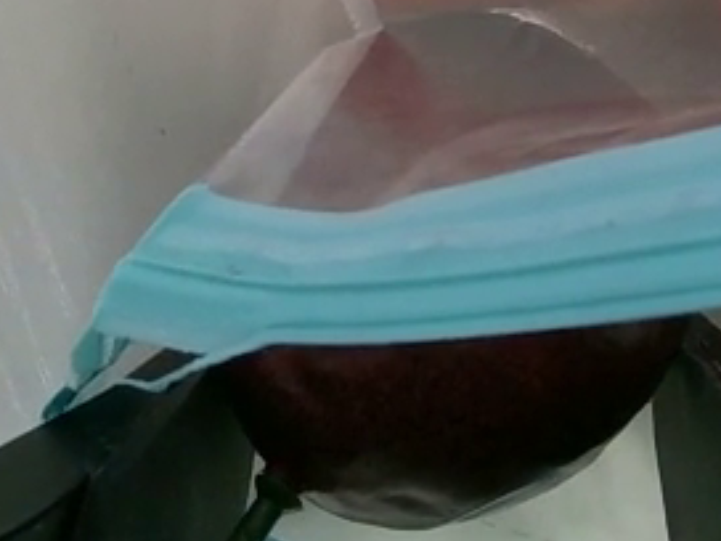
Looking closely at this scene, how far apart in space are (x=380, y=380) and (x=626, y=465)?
3.45 inches

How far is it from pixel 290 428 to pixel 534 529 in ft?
0.252

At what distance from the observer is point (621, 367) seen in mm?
106

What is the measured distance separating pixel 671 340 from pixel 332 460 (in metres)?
0.041

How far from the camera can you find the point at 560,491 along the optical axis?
0.560 feet

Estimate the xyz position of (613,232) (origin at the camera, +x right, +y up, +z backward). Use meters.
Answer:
(0.015, 0.002, -0.060)

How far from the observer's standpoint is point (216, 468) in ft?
0.402

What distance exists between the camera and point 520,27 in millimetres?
120

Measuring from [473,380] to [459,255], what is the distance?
0.035m

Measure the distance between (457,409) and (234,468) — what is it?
0.041 metres

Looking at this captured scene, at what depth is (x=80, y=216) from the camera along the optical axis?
147 mm

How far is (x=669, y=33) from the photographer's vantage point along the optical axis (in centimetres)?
13.3

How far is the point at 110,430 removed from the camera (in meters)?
0.101

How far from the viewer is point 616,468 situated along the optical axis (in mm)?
173

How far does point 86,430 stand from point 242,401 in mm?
18

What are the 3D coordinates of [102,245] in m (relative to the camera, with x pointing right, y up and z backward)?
(-0.036, 0.004, -0.148)

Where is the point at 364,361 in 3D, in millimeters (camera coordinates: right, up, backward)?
(1, -9, -99)

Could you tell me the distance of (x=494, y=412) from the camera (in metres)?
0.102
